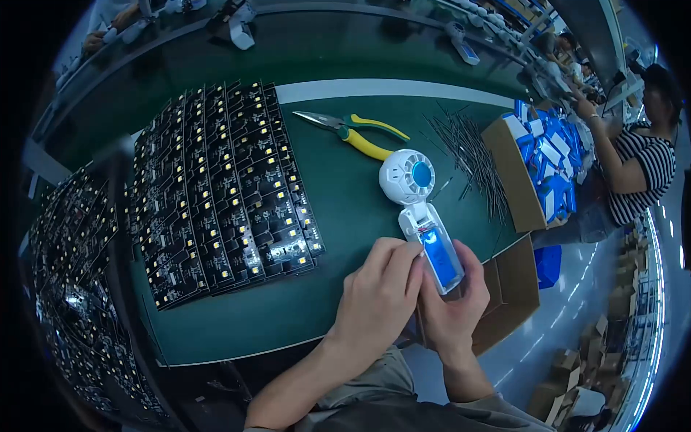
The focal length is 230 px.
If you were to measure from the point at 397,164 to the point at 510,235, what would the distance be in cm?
26.9

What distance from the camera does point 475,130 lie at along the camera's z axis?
1.125 ft

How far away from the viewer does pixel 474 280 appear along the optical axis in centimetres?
20.3

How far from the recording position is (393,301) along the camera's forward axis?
16.5 centimetres

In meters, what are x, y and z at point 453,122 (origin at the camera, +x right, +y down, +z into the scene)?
(0.185, -0.165, 0.334)

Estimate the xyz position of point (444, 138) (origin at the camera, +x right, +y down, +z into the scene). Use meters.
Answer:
(0.157, -0.126, 0.319)

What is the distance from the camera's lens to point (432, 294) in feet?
0.736

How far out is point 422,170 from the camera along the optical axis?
0.226 m

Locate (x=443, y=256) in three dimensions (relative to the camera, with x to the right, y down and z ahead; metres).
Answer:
(0.116, 0.049, 0.246)

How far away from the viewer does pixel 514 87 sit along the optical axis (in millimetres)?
286

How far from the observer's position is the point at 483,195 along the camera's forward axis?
0.316m

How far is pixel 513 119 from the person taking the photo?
273 mm

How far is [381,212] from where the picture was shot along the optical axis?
0.854 ft
